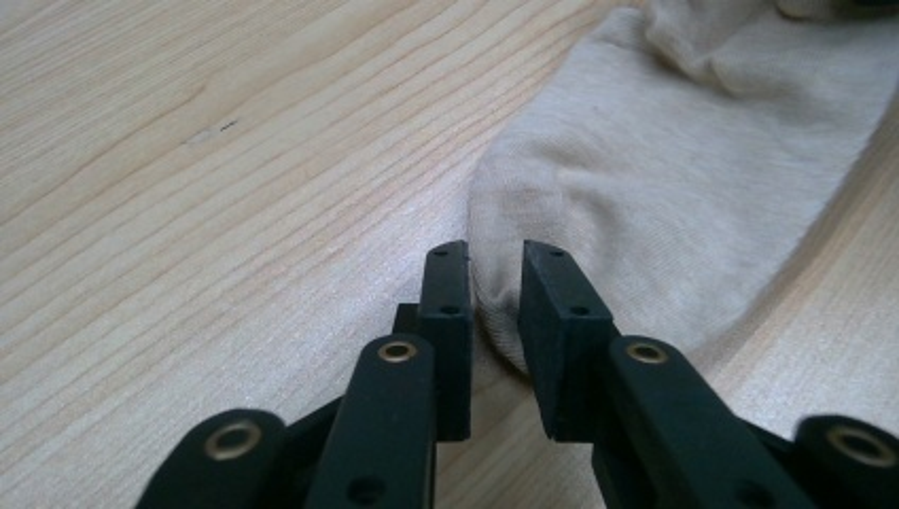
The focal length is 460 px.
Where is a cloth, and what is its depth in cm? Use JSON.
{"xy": [668, 164], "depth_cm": 11.9}
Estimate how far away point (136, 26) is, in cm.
17.0
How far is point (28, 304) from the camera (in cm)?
11.9
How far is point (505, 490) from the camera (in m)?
0.097
